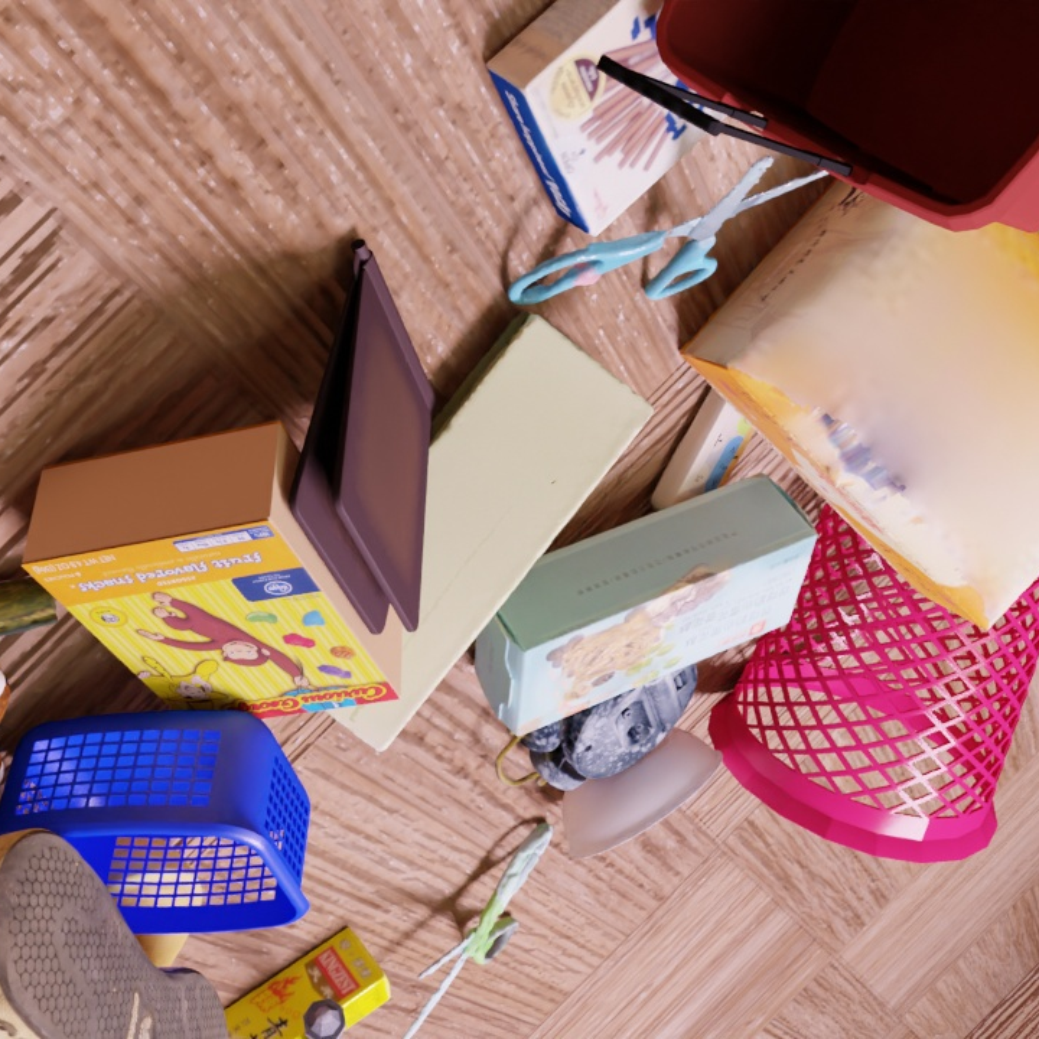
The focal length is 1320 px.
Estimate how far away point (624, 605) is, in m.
0.65
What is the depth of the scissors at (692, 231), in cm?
53.8
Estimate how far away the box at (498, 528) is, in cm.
56.4
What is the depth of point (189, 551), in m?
0.46
